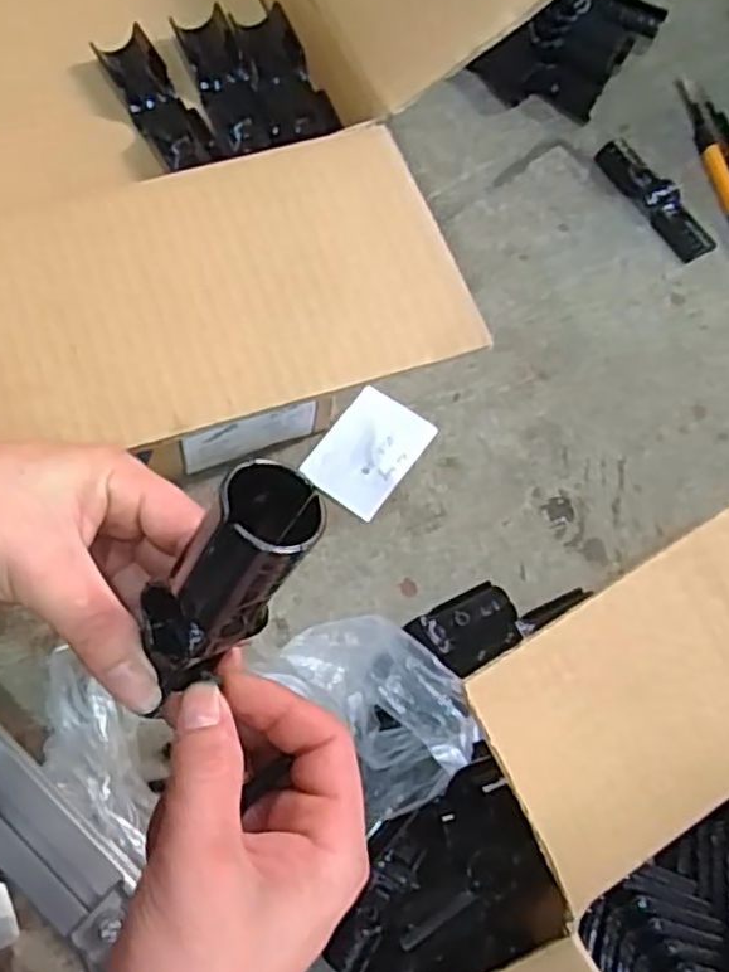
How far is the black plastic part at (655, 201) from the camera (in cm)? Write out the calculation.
Endpoints: (606, 143), (705, 254)
Physical size ≈ 12.9 cm
Size in pixels = sqrt((705 - 606)^2 + (254 - 143)^2) = 149 px
Focal length ≈ 820 px
Depth = focal length * physical size / size in pixels = 820 * 12.9 / 149 = 71.0 cm
